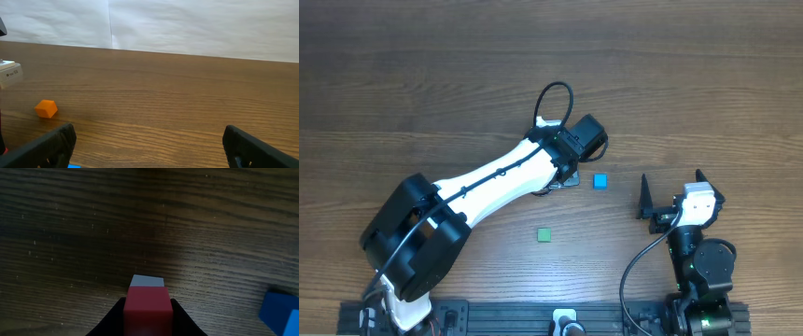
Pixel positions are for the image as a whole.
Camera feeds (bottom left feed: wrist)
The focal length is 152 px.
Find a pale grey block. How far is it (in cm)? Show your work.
Location: (147, 280)
Edge pixels: (131, 280), (163, 280)
Size in the image = 163 − 131 = 32 px
True size ≈ 2.7 cm
Distance from the camera = focal length × true size / size in the image = 152 × 2.7 / 32 = 12.8 cm
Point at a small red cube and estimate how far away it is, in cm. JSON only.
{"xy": [146, 313], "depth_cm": 7.5}
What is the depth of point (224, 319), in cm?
13.8
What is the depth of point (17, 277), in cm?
13.8
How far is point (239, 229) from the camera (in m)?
0.121
